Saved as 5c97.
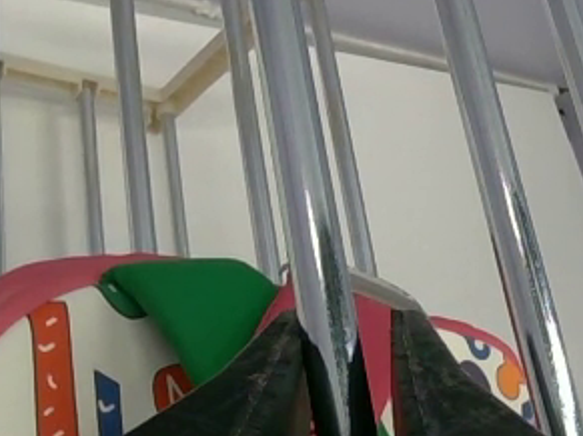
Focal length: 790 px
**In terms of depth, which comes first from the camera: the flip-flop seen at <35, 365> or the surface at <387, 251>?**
flip-flop seen at <35, 365>

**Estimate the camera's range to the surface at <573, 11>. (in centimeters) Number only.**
23

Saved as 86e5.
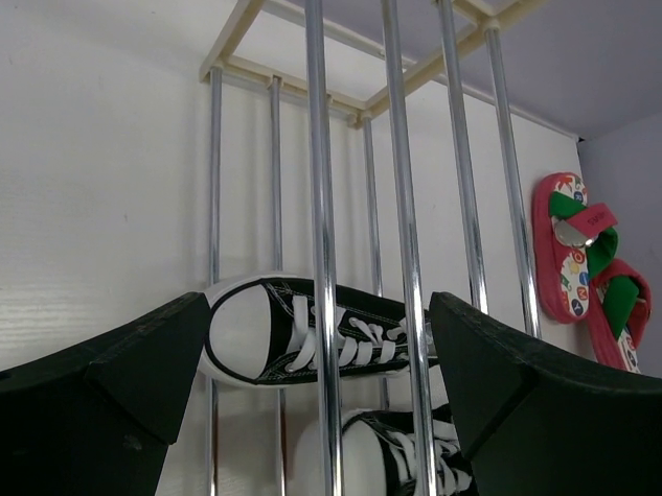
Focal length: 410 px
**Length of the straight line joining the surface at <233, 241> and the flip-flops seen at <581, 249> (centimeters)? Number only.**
55

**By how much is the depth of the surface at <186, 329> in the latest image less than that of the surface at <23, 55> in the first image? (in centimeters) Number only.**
40

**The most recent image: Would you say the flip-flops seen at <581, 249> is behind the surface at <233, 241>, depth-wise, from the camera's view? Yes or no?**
Yes.

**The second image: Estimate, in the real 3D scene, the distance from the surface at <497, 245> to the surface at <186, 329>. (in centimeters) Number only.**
55

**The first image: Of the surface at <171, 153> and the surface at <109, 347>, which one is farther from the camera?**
surface at <171, 153>

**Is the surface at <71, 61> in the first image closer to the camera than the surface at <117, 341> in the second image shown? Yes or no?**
No.

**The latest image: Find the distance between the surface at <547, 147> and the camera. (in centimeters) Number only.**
74

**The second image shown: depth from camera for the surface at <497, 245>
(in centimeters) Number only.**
60

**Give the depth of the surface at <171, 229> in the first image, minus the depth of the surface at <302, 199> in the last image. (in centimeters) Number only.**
12

